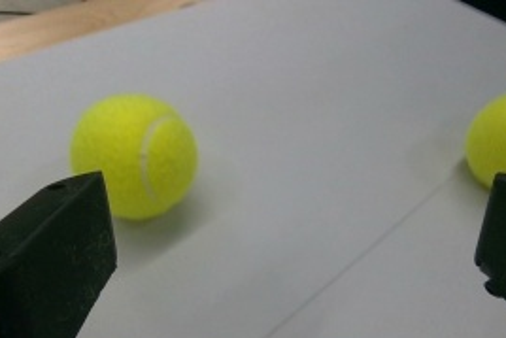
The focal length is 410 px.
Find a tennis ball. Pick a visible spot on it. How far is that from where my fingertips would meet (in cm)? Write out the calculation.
Where the fingertips would meet: pixel (287, 208), depth ≈ 10.8 cm
Tennis ball: pixel (133, 142), depth ≈ 19.3 cm
Forward = object depth - fingertip depth = 19.3 - 10.8 = 8.5 cm
Right of the fingertips ≈ -6.9 cm
Down from the fingertips ≈ -3.5 cm
Total distance = √(forward² + right² + down²) = √(8.5² + (-6.9)² + (-3.5)²) = 11.5 cm
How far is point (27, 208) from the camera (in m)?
0.076
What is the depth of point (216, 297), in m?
0.211
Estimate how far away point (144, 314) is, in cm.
20.0
